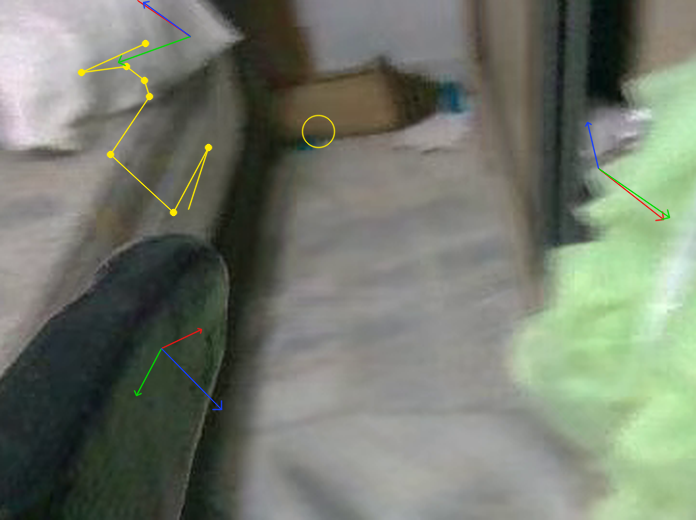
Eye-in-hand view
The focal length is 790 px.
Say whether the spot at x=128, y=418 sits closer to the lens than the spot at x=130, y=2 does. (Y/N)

Y

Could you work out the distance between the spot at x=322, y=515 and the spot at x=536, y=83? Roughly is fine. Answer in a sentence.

A string stretched from the spot at x=322, y=515 to the spot at x=536, y=83 would measure 0.62 metres.

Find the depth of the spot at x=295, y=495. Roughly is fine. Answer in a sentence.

The z-distance from the camera to the spot at x=295, y=495 is 1.03 metres.

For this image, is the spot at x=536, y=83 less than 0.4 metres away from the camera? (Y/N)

N

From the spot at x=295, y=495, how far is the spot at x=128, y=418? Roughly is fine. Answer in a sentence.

Measured in 3D, the distance from the spot at x=295, y=495 to the spot at x=128, y=418 is 1.00 metres.

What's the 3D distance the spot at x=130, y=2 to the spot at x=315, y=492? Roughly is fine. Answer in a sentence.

The spot at x=130, y=2 and the spot at x=315, y=492 sit about 0.68 metres from each other.

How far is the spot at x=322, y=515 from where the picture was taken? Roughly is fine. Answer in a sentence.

The distance between the lens and the spot at x=322, y=515 is 1.00 metres.

